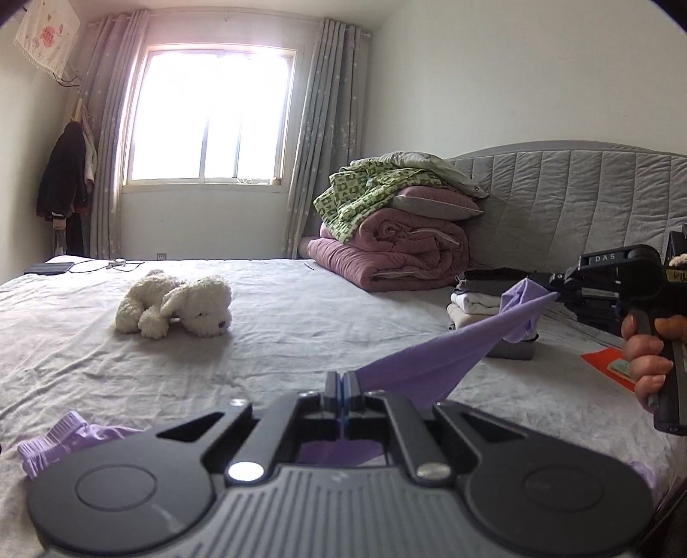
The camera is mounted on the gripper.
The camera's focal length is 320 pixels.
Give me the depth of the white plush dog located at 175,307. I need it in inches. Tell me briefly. 23.1 inches.
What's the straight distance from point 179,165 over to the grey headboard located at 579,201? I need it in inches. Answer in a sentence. The distance is about 109.5 inches.
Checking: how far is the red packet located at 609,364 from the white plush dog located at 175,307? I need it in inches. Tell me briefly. Around 38.4 inches, point to point.
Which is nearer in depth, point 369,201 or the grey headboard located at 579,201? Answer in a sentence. Pretty sure it's the grey headboard located at 579,201.
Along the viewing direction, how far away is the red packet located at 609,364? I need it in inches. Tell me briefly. Looks like 21.5 inches.
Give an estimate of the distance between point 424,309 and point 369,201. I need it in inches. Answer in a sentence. I'd say 19.7 inches.
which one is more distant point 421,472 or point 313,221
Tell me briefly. Farther: point 313,221
